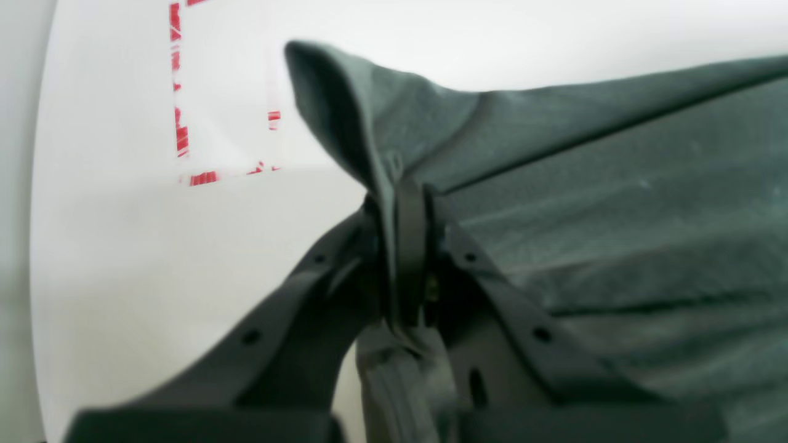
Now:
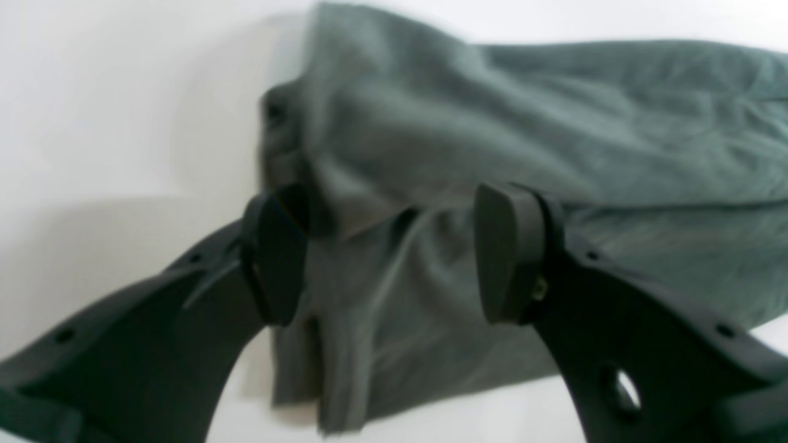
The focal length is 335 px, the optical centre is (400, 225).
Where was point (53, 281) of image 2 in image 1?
out of view
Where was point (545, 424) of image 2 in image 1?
out of view
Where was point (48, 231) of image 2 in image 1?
out of view
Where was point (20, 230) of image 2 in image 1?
out of view
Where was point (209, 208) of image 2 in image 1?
out of view
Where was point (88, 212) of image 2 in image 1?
out of view
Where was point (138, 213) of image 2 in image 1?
out of view
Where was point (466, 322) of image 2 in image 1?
out of view
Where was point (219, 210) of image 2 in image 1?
out of view
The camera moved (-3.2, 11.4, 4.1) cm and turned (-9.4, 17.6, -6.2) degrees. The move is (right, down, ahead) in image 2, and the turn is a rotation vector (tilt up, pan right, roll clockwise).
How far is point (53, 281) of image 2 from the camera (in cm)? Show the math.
Same point in image 1: out of view, so can't triangulate
Depth ~ 16.0 cm
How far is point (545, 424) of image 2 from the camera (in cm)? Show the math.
Same point in image 1: out of view, so can't triangulate
Depth ~ 18.1 cm
